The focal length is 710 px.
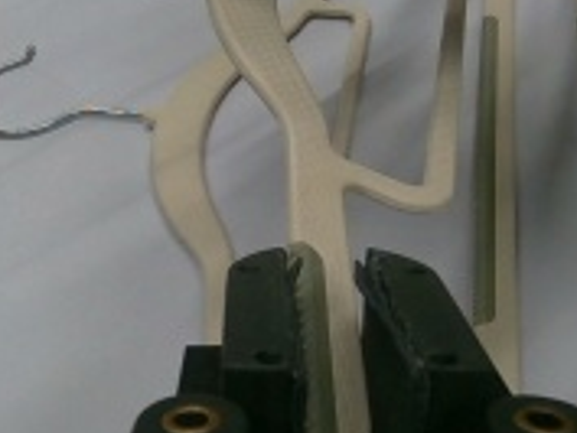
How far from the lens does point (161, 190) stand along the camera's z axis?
246 millimetres

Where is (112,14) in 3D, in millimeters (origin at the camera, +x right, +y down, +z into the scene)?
(-78, -89, 317)

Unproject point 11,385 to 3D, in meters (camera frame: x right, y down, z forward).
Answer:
(-0.081, 0.050, 0.200)

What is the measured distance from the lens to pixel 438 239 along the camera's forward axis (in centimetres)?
22.9

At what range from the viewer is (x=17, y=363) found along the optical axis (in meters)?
0.20

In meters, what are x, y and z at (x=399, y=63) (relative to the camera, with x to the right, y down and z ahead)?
(0.043, -0.060, 0.286)

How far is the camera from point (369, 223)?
0.771ft

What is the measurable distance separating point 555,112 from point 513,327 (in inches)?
3.84

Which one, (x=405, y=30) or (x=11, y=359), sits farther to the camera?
(x=405, y=30)

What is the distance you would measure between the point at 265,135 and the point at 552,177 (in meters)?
0.10

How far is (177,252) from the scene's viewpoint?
0.23m

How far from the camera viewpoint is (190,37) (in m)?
0.30

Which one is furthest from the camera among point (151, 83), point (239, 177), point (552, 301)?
point (151, 83)

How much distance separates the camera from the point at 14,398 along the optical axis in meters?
0.20

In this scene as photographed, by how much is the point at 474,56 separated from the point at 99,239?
6.36 inches

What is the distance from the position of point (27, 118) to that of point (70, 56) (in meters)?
0.04

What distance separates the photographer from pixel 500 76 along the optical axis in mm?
276

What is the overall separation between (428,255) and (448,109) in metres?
0.06

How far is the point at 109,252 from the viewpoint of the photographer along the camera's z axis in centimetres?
23.1

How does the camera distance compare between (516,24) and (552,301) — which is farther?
(516,24)

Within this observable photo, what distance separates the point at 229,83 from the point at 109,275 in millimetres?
98

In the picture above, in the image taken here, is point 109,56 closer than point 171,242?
No

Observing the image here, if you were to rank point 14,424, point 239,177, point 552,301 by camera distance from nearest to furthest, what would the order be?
point 14,424
point 552,301
point 239,177
